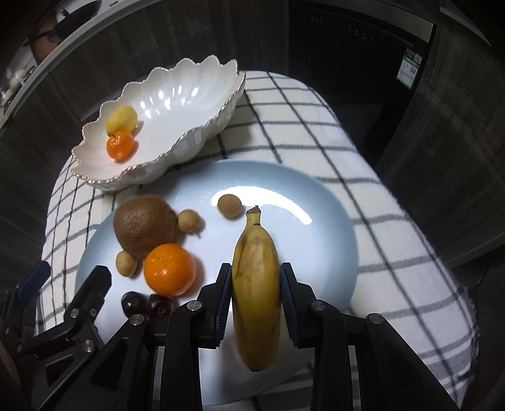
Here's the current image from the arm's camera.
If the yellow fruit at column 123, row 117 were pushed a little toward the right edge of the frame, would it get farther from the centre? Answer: no
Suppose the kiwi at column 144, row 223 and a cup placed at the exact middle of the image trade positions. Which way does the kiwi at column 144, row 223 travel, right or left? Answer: right
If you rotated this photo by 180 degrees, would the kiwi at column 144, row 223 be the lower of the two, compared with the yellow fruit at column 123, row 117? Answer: no
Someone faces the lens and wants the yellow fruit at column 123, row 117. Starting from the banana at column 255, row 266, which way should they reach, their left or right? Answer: right
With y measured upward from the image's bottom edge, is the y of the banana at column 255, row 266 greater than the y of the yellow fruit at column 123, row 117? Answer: no
